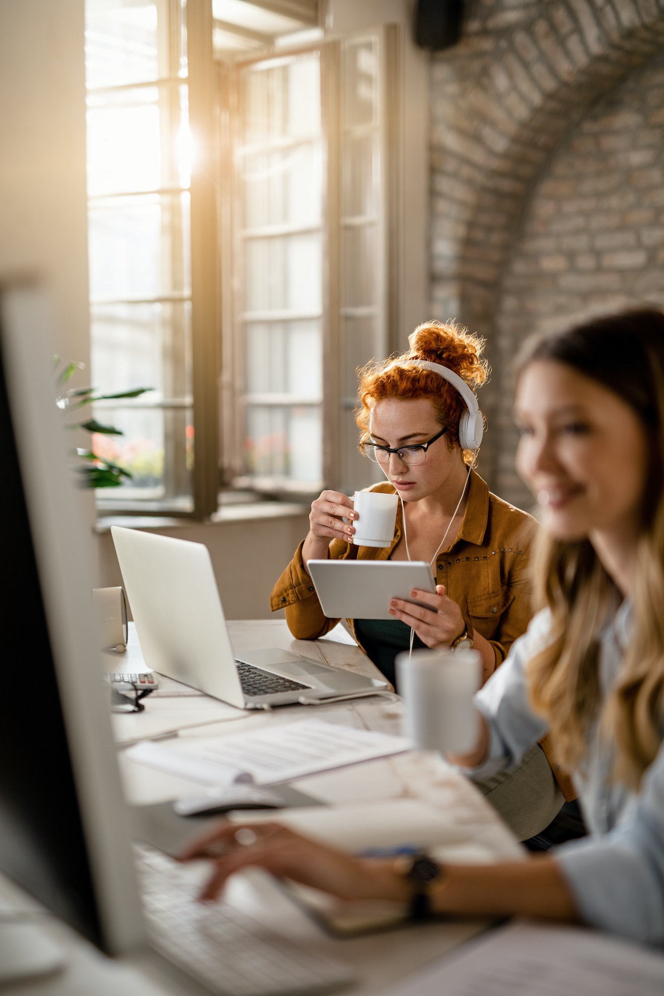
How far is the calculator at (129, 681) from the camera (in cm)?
162.5
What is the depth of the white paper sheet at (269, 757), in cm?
126.1
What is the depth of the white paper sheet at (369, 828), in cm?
94.7
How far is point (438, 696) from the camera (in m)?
1.05
